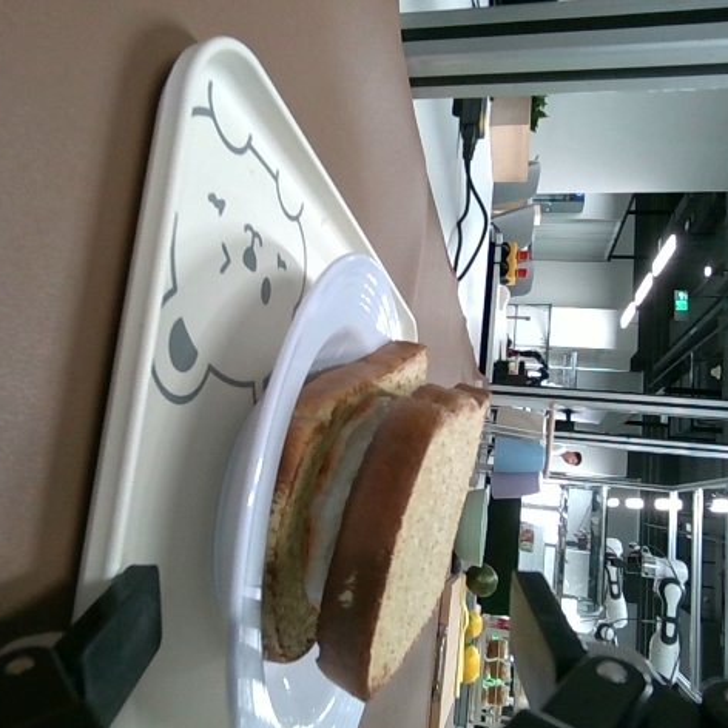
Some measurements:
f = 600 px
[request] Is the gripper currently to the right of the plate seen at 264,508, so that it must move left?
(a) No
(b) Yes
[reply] b
